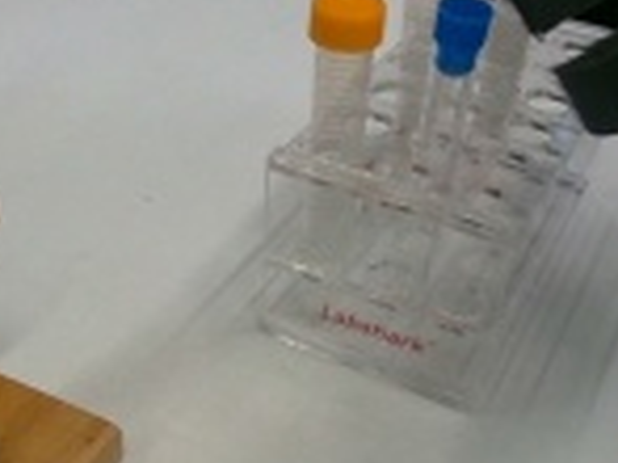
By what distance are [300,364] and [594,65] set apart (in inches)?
5.65

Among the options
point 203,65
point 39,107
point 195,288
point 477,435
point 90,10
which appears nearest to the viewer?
point 477,435

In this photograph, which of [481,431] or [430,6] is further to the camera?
[430,6]

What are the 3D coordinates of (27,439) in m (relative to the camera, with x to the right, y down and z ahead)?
(-0.081, 0.060, 0.257)

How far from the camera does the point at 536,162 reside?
0.974 feet

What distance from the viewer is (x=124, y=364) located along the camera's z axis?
0.306 meters

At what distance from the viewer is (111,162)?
40.6 cm

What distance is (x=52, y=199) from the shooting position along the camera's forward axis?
380mm

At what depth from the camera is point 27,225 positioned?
14.35 inches

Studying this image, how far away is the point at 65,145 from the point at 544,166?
8.73 inches

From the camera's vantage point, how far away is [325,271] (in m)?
0.300

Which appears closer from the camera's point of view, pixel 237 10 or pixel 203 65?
pixel 203 65

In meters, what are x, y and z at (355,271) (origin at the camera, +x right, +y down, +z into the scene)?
(0.015, 0.013, 0.296)

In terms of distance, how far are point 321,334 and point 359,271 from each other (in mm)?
29

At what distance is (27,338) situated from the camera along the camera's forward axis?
1.025ft

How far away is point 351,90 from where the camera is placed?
26.6 cm

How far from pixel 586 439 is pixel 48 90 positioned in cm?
30.5
